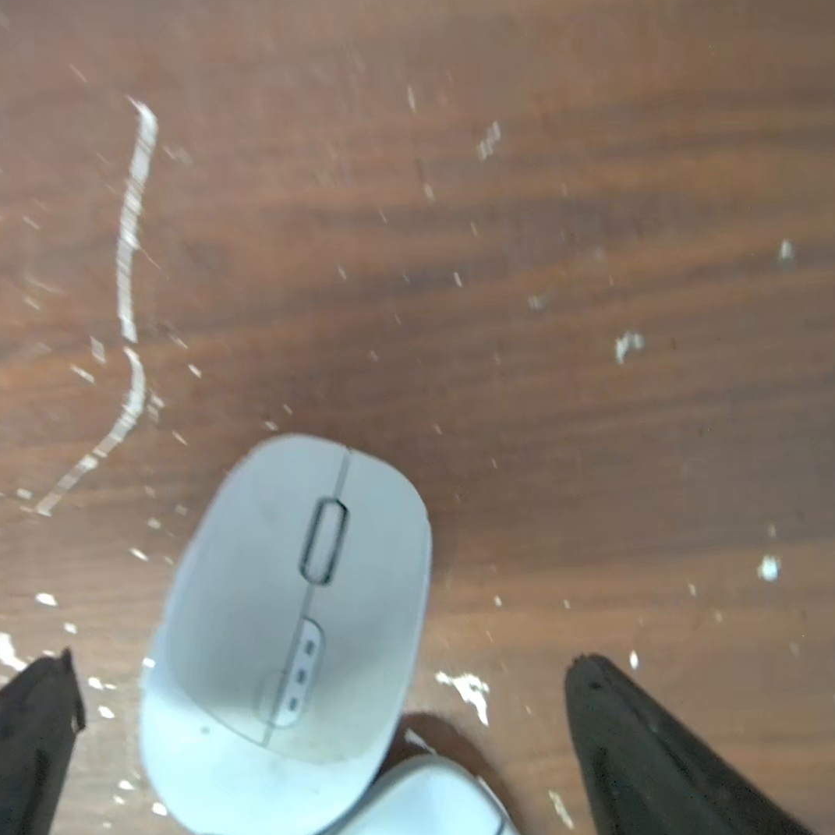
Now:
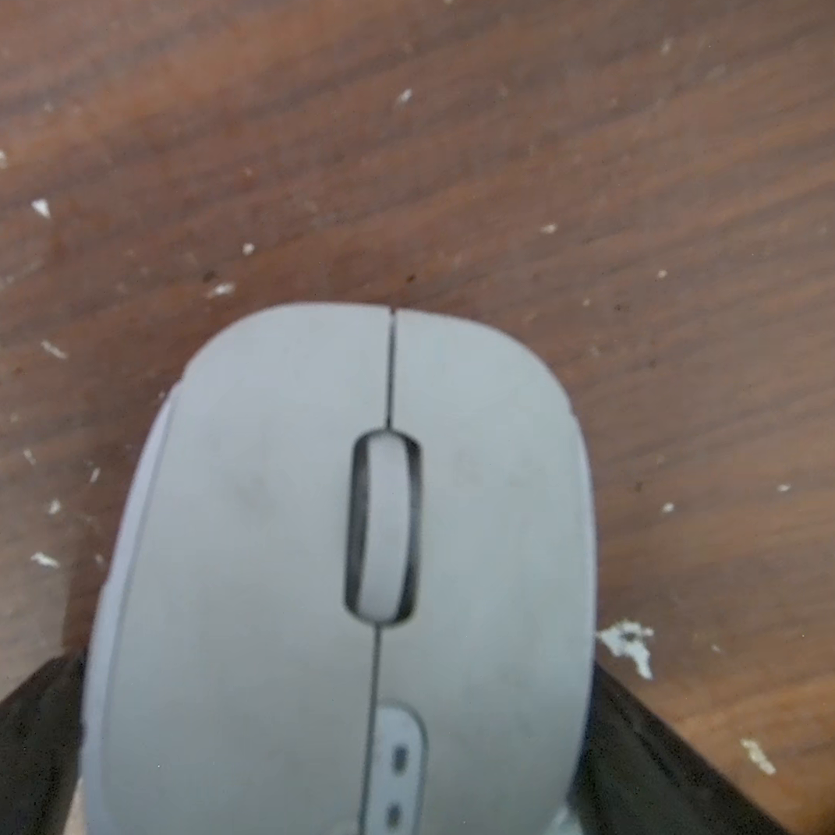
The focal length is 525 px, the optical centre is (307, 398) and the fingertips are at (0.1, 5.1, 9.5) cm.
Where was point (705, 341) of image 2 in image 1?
[518, 505]
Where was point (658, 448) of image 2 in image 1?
[492, 562]
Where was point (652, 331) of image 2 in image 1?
[490, 493]
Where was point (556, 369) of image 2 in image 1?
[427, 498]
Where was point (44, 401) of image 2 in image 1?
[167, 464]
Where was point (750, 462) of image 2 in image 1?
[546, 583]
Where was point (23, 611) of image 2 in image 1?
[115, 584]
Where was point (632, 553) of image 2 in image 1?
[475, 627]
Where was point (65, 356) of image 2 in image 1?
[185, 442]
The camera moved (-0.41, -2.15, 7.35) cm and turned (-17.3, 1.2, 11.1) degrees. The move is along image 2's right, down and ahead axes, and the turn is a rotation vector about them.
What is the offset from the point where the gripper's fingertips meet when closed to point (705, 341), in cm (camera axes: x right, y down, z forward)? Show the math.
Match in image 1: (518, 505)
Lens distortion: small
Without the rotation = (518, 505) rotated by (17.3, -1.2, -11.1) degrees = (506, 305)
Parallax in x = 506 - 705 = -199 px
Pixels from centre = 506 - 307 = 199 px
Depth = (focal length * move right - pixels from centre * move ahead) / parallax = (525 * (-0.41) - 199 * 7.35) / (-199) = (-215.25 - 1462.65) / (-199) = -1677.9 / (-199) = 8.4 cm
Right of the camera = (x - centre x) * depth / focal length = (705 - 307) * 8.4 / 525 = 6.4 cm
Down from the camera = (y - centre y) * depth / focal length = (341 - 398) * 8.4 / 525 = -0.9 cm
Offset = (right, down, depth) - fingertips = (6.4, -0.9, 8.4) - (0.1, 5.1, 9.5) = (6.3, -6.0, -1.1) cm
Is that point where the fingertips would close? no
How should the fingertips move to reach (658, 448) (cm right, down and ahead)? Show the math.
Match in image 1: (492, 562)
Lens distortion: small
Without the rotation = (492, 562) rotated by (17.3, -1.2, -11.1) degrees = (485, 363)
Parallax in x = 485 - 658 = -173 px
Pixels from centre = 485 - 307 = 178 px
Depth = (focal length * move right - pixels from centre * move ahead) / parallax = (525 * (-0.41) - 178 * 7.35) / (-173) = (-215.25 - 1308.3) / (-173) = -1523.55 / (-173) = 8.8 cm
Right of the camera = (x - centre x) * depth / focal length = (658 - 307) * 8.8 / 525 = 5.9 cm
Down from the camera = (y - centre y) * depth / focal length = (448 - 398) * 8.8 / 525 = 0.8 cm
Offset = (right, down, depth) - fingertips = (5.9, 0.8, 8.8) - (0.1, 5.1, 9.5) = (5.8, -4.3, -0.7) cm
Is that point where the fingertips would close? no
